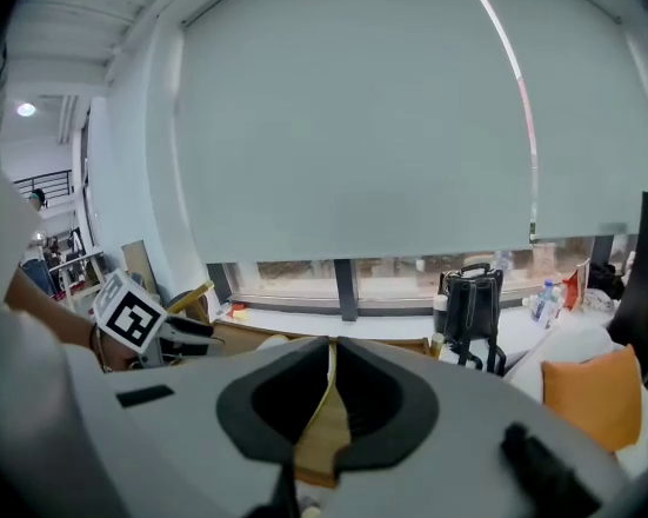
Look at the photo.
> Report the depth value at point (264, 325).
0.991 metres
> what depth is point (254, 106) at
0.606 metres
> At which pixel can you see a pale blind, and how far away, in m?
(353, 127), 0.545 metres
